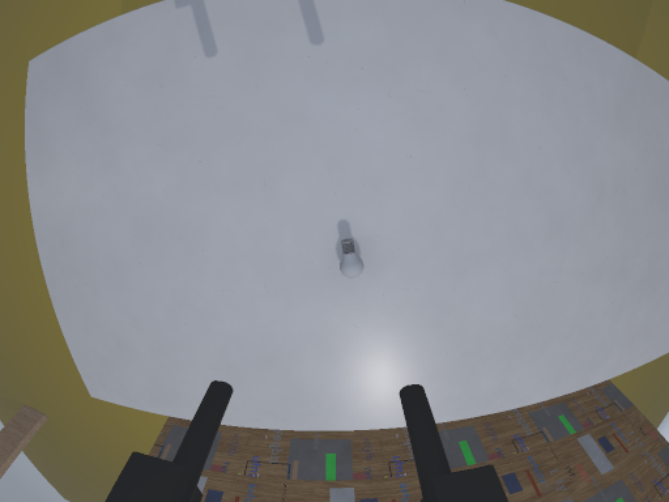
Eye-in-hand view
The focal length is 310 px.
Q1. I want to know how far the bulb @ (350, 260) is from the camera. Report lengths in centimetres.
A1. 28.0 cm

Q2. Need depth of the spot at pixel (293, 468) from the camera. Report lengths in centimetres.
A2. 53.7 cm

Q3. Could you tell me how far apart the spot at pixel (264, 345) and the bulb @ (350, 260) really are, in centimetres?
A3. 14.5 cm

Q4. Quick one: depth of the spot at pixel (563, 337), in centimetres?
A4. 34.1 cm

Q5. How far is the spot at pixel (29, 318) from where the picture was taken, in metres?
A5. 1.283 m

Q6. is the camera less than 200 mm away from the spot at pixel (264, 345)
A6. no

